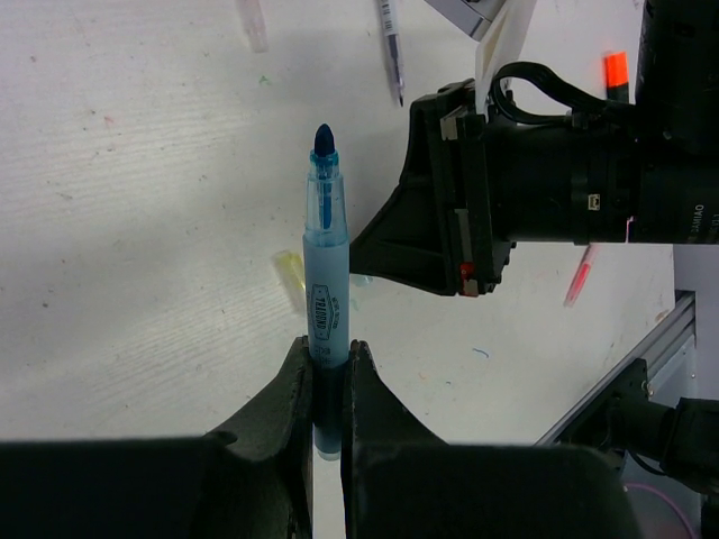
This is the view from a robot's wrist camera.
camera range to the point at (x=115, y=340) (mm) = 213
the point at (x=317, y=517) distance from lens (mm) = 73
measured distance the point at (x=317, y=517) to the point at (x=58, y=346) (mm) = 184
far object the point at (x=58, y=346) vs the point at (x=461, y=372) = point at (x=461, y=372)
